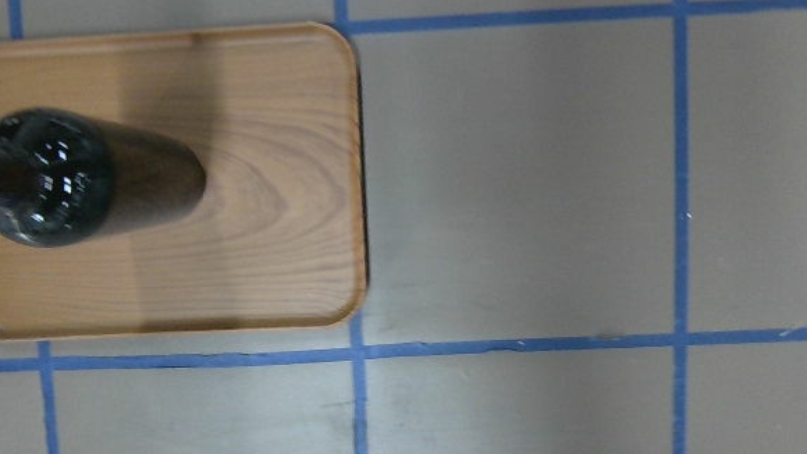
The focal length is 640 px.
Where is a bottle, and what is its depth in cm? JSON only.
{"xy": [56, 177], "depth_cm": 31.4}
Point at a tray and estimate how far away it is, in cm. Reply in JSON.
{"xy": [260, 99], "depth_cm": 47.1}
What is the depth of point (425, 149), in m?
0.473
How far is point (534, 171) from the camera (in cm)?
47.2
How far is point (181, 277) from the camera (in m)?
0.486
